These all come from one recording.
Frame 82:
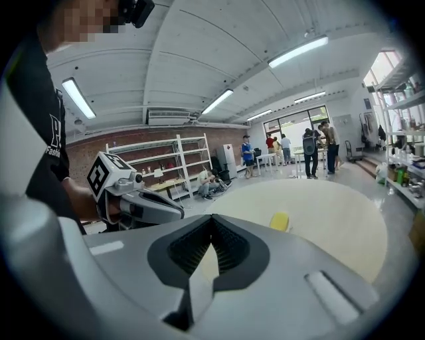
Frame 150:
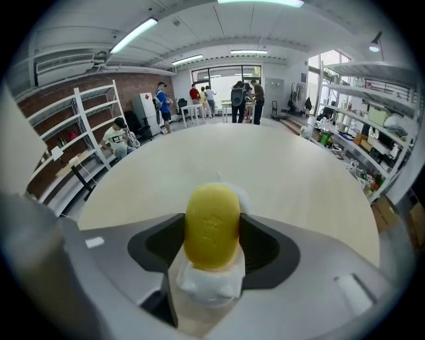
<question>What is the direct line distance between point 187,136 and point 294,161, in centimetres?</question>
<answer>~53 cm</answer>
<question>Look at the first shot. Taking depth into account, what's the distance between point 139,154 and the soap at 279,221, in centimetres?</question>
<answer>~367 cm</answer>
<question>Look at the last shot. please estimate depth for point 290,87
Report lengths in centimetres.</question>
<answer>~327 cm</answer>
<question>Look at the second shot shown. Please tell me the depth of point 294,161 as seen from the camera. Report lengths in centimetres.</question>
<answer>~29 cm</answer>
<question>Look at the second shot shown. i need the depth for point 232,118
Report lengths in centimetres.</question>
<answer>~271 cm</answer>
